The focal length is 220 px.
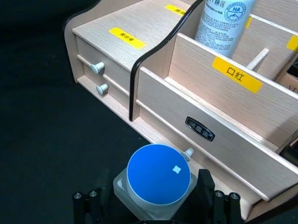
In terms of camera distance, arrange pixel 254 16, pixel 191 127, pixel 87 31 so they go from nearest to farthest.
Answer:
pixel 191 127
pixel 254 16
pixel 87 31

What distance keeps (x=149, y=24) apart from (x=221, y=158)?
0.184 metres

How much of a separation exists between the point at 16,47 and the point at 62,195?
271 mm

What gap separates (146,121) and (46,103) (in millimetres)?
137

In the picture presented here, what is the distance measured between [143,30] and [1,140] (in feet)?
0.697

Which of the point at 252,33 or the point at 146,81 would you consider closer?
the point at 146,81

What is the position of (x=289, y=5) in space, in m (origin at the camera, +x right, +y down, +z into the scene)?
(0.156, -0.119, 0.241)

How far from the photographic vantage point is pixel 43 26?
1.312 ft

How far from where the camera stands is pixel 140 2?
313mm

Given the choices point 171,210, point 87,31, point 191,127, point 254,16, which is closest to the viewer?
point 171,210

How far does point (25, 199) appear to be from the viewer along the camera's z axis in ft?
0.692

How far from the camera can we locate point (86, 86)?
30.4 cm

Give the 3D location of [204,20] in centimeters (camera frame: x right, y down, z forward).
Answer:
(5.5, -9.0, 21.4)

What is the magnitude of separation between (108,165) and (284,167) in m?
0.164

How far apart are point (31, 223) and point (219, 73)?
22.8cm

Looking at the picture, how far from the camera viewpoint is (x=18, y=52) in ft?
1.143

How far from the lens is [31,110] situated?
0.909 ft

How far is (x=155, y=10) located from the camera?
0.303m

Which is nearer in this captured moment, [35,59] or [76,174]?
[76,174]

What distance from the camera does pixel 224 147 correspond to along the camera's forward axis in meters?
0.190

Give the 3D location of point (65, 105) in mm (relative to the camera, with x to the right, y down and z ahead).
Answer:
(-111, -9, 287)

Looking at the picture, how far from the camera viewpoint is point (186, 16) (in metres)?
0.228

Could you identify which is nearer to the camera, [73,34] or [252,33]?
[252,33]
